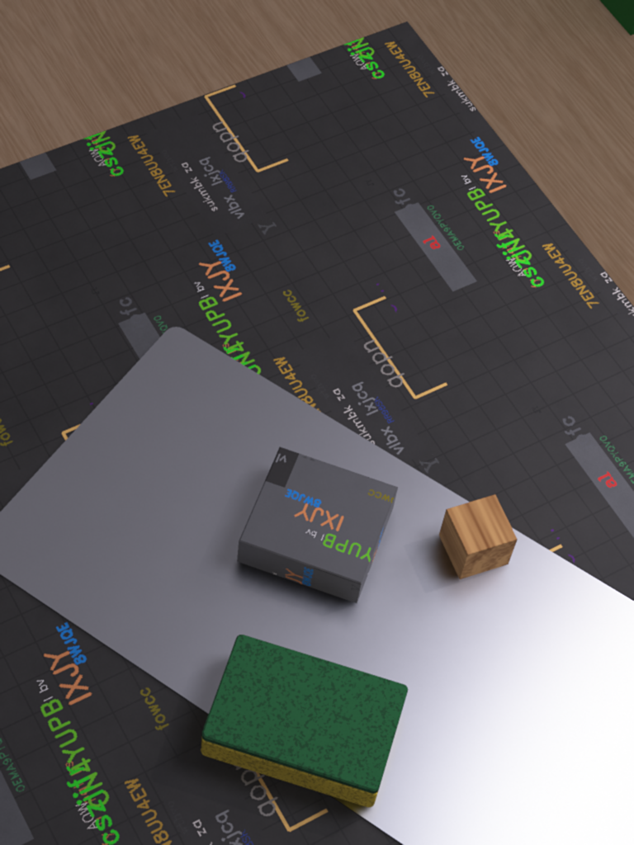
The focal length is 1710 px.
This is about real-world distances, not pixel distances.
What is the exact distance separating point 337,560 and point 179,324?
0.728 ft

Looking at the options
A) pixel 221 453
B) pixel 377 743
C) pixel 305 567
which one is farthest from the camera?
pixel 221 453

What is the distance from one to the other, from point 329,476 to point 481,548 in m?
0.11

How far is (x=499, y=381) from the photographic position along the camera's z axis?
116.8cm

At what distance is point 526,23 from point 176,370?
1.55m

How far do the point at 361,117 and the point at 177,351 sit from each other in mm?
256

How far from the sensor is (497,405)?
115.7cm

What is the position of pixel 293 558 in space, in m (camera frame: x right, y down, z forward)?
(-0.014, 0.083, 1.049)

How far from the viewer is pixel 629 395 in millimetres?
1170

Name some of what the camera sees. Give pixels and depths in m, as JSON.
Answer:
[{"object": "box", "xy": [317, 524], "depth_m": 1.063}, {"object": "cube", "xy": [477, 536], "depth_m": 1.061}]

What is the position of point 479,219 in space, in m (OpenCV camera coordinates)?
(0.118, -0.148, 1.243)

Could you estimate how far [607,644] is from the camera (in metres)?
1.07

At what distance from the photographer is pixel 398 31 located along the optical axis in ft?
4.39

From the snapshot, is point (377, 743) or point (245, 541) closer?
point (377, 743)

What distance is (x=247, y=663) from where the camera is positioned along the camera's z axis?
1008mm

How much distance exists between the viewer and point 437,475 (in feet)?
3.69

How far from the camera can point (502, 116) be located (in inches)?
96.05

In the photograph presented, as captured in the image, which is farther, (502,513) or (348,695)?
(502,513)
